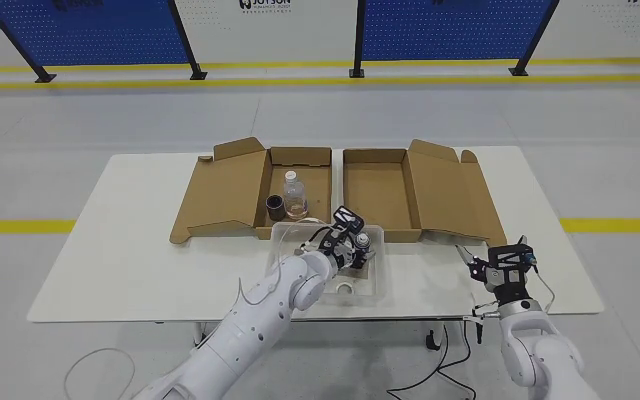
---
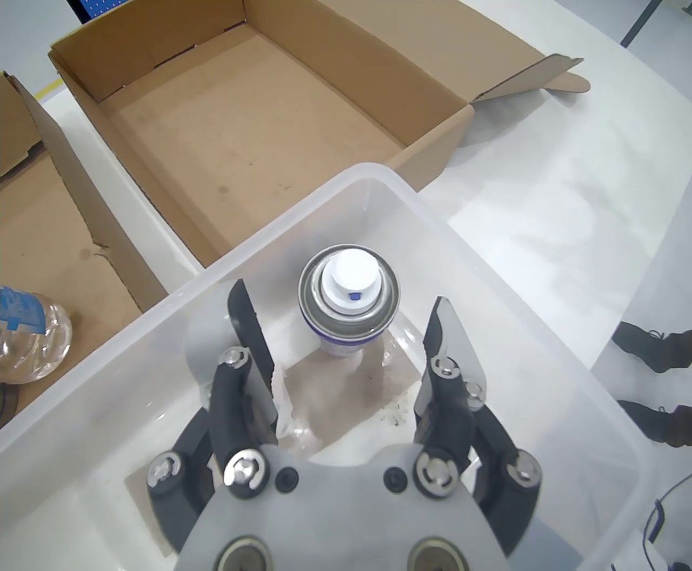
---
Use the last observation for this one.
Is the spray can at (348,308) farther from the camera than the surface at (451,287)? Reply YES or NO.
NO
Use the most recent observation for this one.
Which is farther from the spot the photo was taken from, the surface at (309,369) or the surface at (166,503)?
The surface at (309,369)
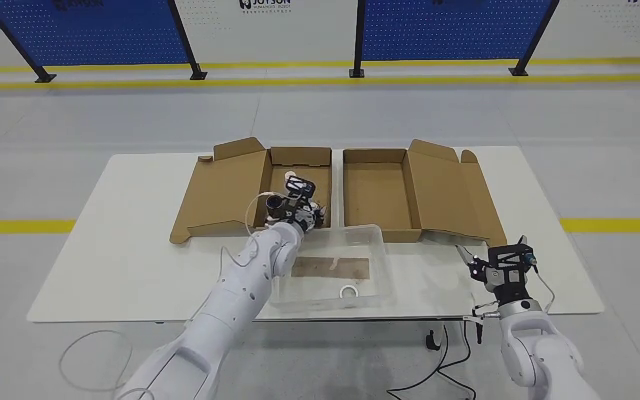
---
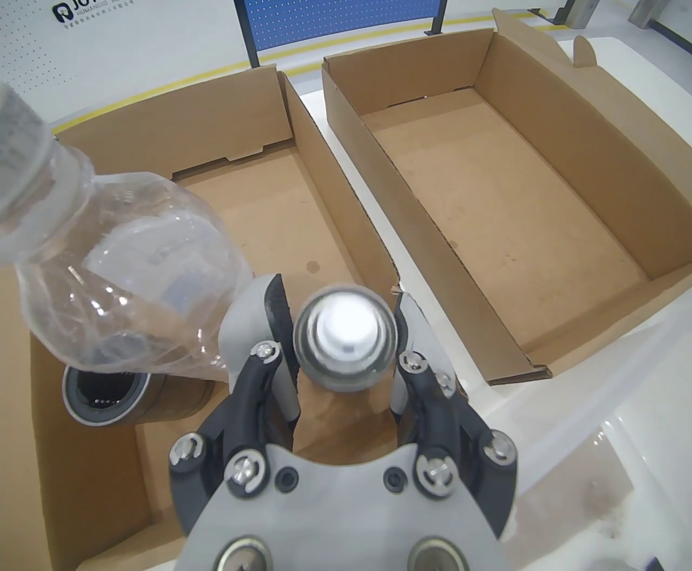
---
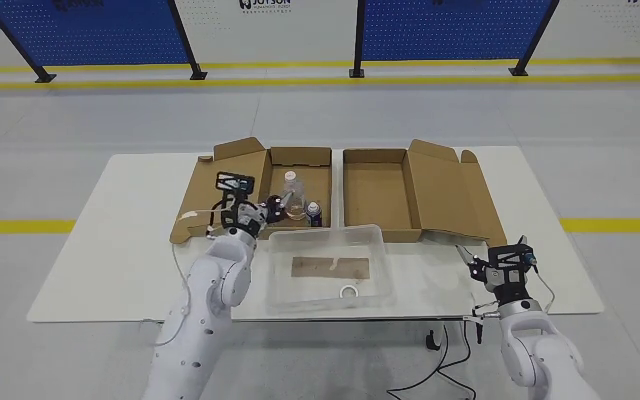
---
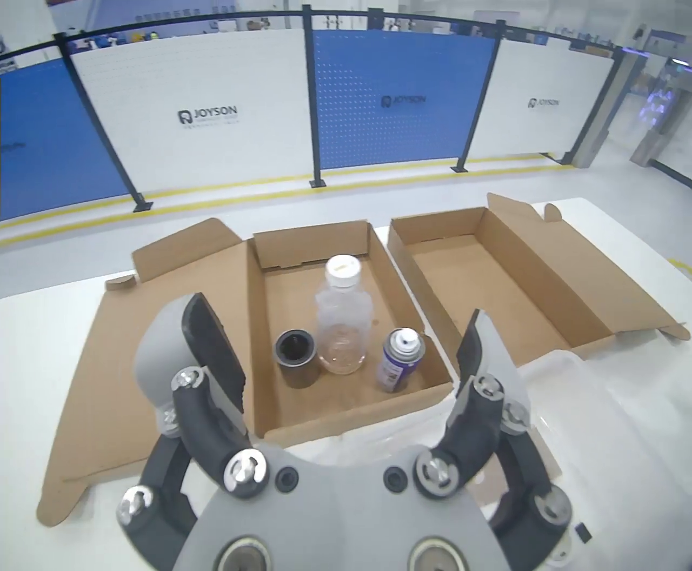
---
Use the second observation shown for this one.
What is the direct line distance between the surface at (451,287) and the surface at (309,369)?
Approx. 4.5 inches
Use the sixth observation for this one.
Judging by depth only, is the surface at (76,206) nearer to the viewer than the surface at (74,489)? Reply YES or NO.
NO
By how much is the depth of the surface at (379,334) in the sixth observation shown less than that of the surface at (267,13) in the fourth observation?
44.0 inches
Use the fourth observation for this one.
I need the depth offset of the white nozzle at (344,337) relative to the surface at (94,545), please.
Approx. -0.8 inches
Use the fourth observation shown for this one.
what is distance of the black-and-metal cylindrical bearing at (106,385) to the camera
Approx. 5.2 inches
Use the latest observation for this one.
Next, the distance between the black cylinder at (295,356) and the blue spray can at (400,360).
Approx. 5.0 inches
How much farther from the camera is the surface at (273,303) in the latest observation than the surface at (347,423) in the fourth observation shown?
9.8 inches
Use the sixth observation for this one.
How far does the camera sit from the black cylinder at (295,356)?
Approx. 12.5 inches
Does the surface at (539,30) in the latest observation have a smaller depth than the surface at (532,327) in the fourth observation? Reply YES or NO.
NO
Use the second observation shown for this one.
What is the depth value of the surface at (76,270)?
Approx. 8.0 inches
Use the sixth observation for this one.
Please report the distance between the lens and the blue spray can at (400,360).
Approx. 10.7 inches
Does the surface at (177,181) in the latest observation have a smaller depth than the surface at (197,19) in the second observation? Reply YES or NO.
NO
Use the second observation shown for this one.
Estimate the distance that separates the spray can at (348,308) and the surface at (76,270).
Approx. 9.9 inches
